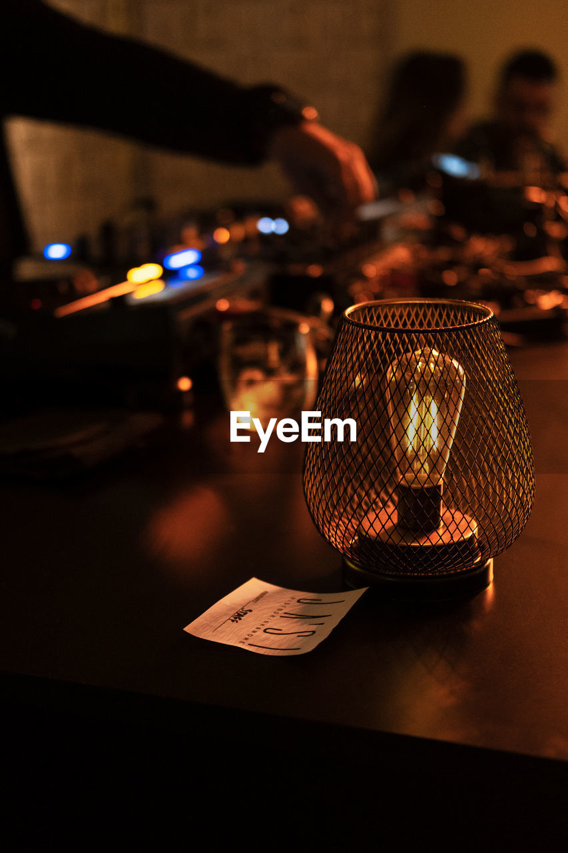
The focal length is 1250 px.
Q1. Estimate the actual length of the edison light bulb.
A1. 116 mm

Q2. What's the actual width across the drinking glass?
A2. 98 mm

Q3. What's larger, the paper receipt or the lamp base?
A3. the paper receipt

